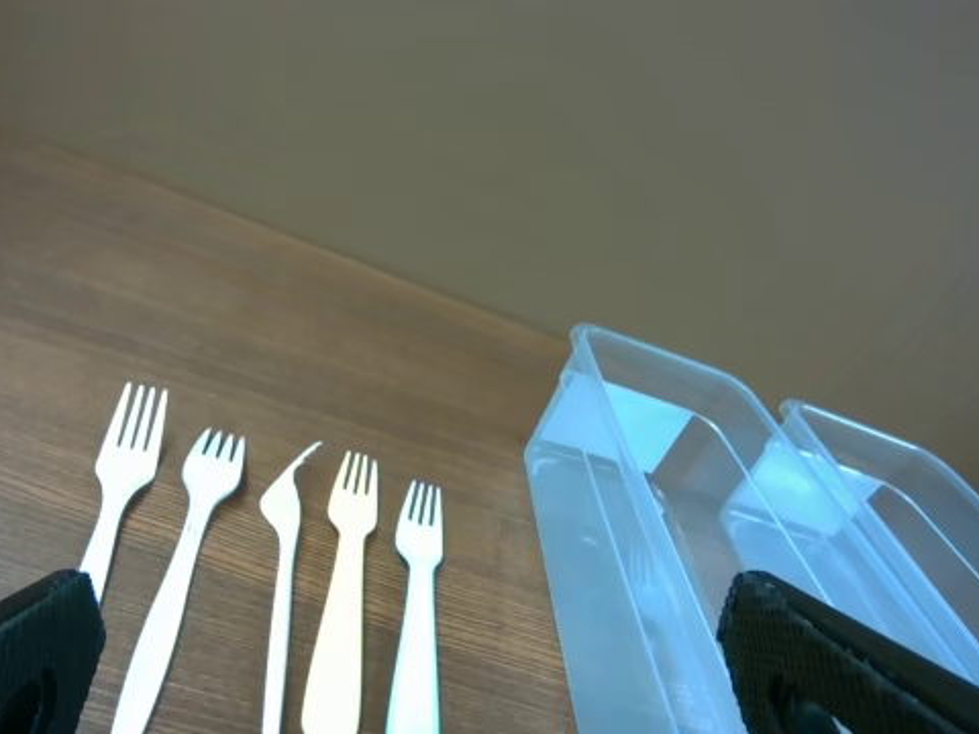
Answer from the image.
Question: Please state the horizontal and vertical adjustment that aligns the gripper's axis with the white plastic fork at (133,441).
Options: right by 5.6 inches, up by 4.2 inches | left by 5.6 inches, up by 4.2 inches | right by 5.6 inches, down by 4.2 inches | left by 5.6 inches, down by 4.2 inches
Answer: left by 5.6 inches, down by 4.2 inches

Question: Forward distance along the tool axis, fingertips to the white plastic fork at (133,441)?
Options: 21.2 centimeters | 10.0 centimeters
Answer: 21.2 centimeters

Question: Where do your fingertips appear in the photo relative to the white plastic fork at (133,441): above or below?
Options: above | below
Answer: below

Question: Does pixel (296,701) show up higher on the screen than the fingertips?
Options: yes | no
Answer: no

